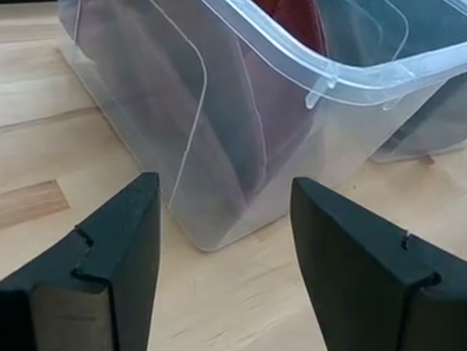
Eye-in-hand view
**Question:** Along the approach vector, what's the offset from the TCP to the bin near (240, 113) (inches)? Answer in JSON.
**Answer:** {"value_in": 3.9}

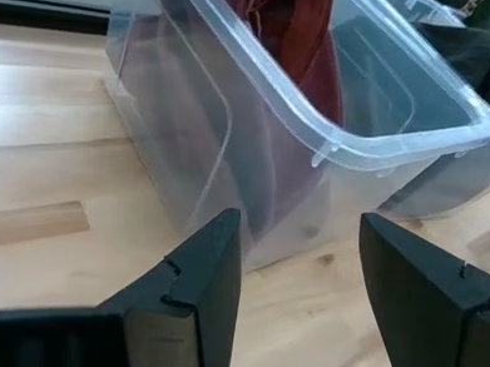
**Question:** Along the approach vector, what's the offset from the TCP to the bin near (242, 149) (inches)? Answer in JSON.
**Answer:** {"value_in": 4.1}

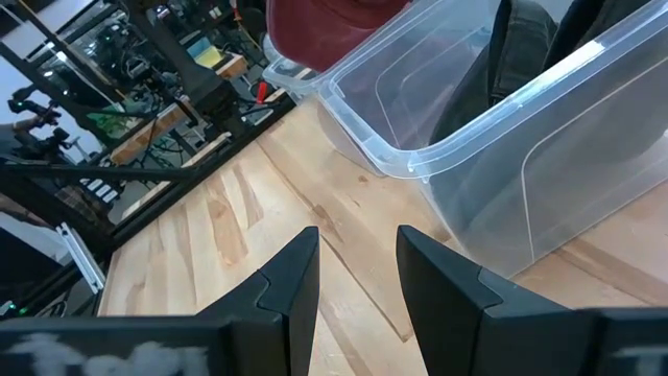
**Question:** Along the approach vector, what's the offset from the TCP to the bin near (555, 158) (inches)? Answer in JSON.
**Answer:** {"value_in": 3.4}

